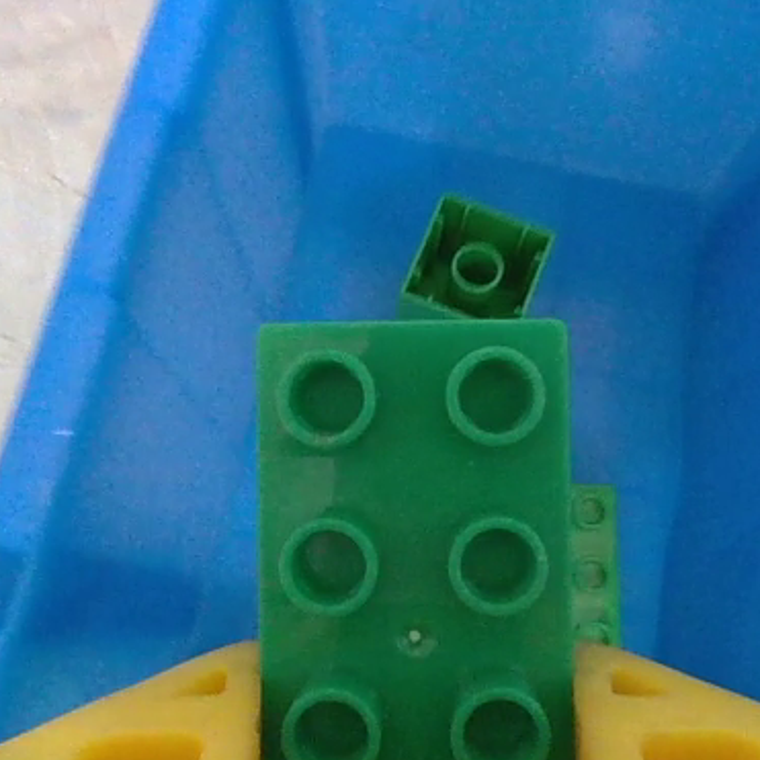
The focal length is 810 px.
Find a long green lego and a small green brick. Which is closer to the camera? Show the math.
Long green lego: pixel (412, 509), depth ≈ 7.7 cm
Small green brick: pixel (478, 263), depth ≈ 20.9 cm
Compare the depths: 7.7 < 20.9
Closer to the camera: long green lego
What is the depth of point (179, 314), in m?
0.158
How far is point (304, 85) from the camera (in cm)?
21.9
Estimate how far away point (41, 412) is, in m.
0.121
